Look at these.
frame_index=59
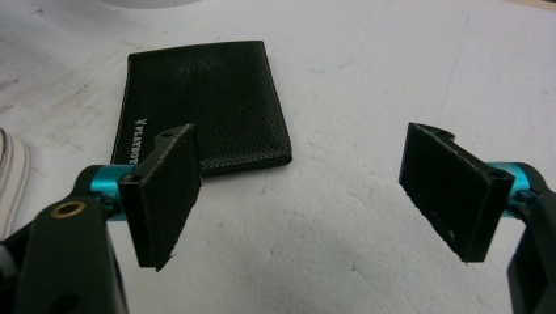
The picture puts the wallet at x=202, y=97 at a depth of 17.4 centimeters.
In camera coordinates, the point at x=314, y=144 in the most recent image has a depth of 17.1 centimeters.
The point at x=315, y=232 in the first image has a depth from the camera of 13.9 centimeters.
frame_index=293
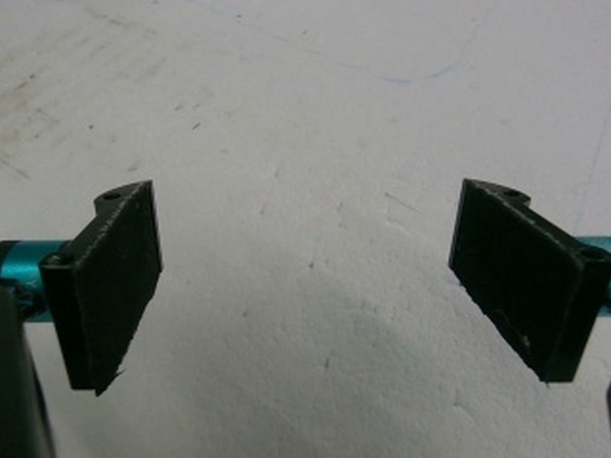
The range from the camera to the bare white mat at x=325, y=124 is 17.8 centimeters.
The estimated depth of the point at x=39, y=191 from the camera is 14.6 centimeters.
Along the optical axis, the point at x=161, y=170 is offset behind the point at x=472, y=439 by 4.1 centimeters.
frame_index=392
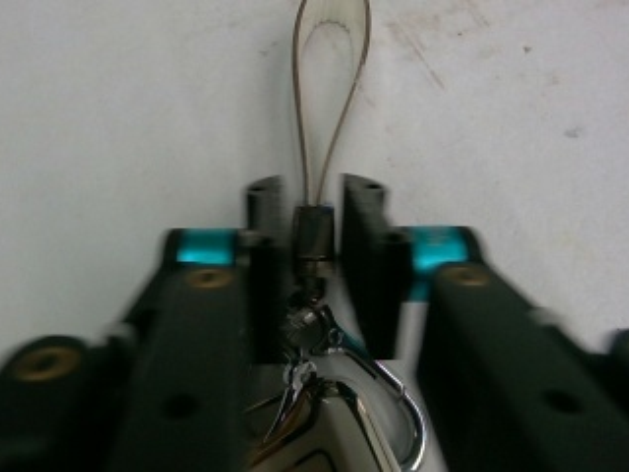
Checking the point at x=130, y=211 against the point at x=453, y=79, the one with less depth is the point at x=130, y=211.
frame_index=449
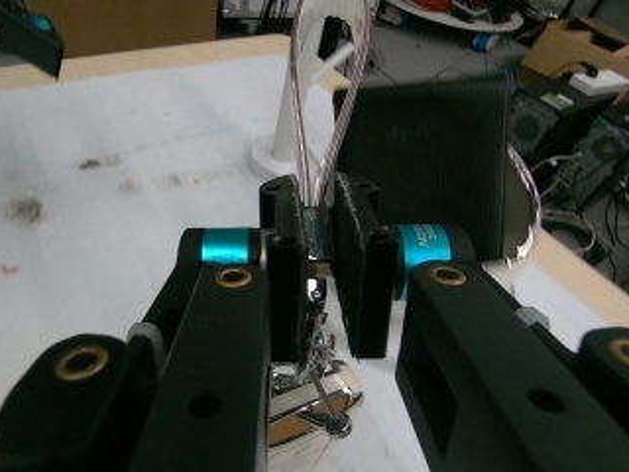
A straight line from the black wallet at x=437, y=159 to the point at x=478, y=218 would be 3.9 centimeters long.
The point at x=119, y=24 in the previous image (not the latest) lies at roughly 12.9 centimeters from the camera.
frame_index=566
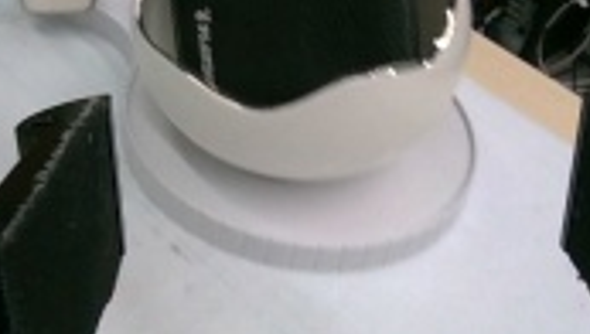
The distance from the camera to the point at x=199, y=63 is 29.5 centimeters.
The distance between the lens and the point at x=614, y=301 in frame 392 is 11.3 centimeters.
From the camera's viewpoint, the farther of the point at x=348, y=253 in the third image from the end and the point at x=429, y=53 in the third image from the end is the point at x=429, y=53 in the third image from the end.
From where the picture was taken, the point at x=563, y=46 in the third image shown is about 14.1 centimeters away.
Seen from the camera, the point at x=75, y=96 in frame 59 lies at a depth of 20.0 centimeters.
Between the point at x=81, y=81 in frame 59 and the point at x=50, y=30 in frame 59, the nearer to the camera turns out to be the point at x=81, y=81 in frame 59.
